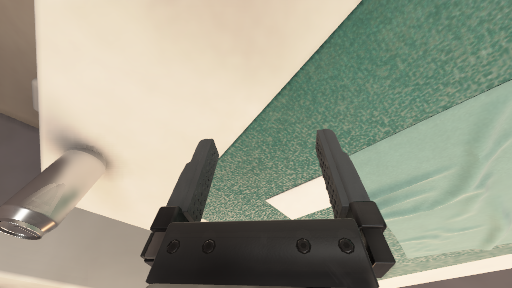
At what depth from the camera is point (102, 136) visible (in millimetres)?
276

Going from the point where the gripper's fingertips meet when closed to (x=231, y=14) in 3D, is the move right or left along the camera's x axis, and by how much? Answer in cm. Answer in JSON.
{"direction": "left", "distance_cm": 2.8}

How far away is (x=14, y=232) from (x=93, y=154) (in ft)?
0.387

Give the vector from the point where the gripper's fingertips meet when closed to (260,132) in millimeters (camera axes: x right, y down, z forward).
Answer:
(0, -15, 122)

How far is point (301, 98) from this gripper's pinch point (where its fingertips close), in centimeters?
11.2

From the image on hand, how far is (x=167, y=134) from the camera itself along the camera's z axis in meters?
0.267

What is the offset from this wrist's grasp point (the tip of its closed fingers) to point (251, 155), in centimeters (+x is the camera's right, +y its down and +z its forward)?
(-1.3, 1.8, 15.1)

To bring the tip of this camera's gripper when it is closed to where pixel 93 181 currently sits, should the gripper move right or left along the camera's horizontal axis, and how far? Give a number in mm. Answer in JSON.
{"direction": "left", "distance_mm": 252}

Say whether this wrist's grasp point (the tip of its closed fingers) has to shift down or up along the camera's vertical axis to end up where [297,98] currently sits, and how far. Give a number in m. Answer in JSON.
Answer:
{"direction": "up", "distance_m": 0.052}

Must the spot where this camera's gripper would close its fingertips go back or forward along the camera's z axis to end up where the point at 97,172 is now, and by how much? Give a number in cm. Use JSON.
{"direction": "forward", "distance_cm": 15.8}

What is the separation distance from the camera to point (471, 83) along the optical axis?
0.197 metres

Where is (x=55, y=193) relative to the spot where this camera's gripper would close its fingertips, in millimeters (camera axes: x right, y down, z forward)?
(-258, 63, 105)

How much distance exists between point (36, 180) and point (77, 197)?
0.047 metres

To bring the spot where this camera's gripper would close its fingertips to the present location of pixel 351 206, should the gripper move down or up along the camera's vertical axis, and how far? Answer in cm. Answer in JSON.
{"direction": "down", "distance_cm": 2.6}

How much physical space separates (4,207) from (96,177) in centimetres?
8.9

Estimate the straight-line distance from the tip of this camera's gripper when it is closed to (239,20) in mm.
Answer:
124

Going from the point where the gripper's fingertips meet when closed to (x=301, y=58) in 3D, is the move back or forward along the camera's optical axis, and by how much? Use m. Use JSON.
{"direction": "forward", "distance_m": 0.062}

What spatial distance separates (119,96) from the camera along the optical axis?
0.231m

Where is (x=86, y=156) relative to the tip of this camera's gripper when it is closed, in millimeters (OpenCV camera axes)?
(-259, 19, 149)

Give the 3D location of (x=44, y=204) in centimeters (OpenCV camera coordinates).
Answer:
(-25.3, 7.2, 22.4)
